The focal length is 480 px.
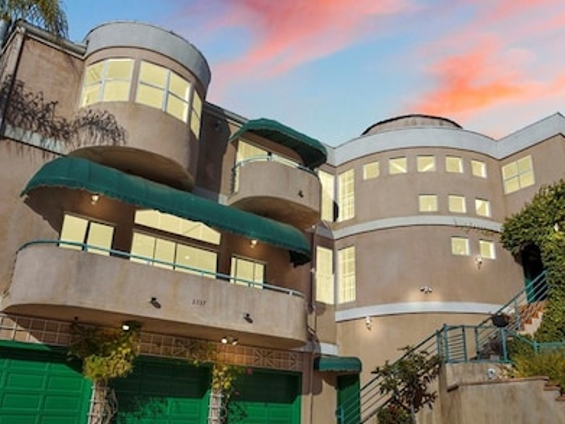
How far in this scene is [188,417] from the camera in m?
15.8

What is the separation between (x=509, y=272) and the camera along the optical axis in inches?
775

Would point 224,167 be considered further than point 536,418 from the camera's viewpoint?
Yes

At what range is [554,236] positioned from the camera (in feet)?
58.4

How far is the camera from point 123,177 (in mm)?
14791

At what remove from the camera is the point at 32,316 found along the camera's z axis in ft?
45.8

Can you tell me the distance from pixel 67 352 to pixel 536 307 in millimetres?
16269

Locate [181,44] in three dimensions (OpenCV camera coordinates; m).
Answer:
(-3.51, -5.93, 17.94)

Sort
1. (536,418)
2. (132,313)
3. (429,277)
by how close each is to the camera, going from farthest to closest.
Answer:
(429,277) → (132,313) → (536,418)

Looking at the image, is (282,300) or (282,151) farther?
(282,151)

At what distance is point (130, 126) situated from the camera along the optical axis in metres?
15.8

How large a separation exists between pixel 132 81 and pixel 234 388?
11.0 metres

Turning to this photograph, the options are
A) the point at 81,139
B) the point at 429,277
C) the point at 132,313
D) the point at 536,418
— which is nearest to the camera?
the point at 536,418

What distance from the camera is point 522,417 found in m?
9.89

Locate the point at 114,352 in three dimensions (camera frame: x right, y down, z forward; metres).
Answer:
(-4.77, 4.06, 14.06)

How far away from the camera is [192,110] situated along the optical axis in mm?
17901

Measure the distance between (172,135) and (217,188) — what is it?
3.17 m

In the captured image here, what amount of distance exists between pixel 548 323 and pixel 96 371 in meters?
15.1

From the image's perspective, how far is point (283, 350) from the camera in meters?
17.9

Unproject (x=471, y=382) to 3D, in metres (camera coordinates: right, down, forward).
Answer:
(4.95, 4.45, 11.67)

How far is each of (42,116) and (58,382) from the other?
822cm

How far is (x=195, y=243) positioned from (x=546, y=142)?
52.4 feet

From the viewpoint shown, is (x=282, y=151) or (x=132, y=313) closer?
(x=132, y=313)
